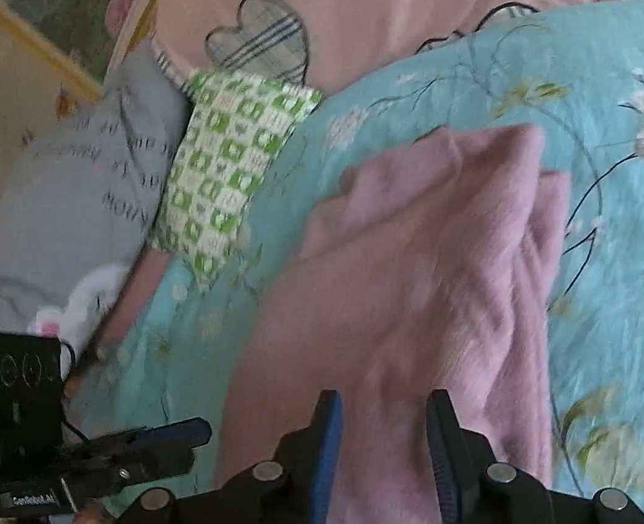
Quick check: how far is pixel 227,97 from the grey printed pillow at 78,194?
A: 21 cm
B: 30 cm
B: 30 cm

Quick check: how far is pixel 488,368 from the green-and-white checked pillow at 231,169?
A: 52 cm
B: 98 cm
A: 52 cm

Quick check: how far is pixel 384,274 from pixel 236,26?
A: 28 cm
B: 84 cm
C: 16 cm
D: 49 cm
D: 49 cm

Quick check: how far is pixel 579,328 from pixel 408,94?
A: 55 cm
B: 11 cm
C: 32 cm
D: 19 cm
C: 32 cm

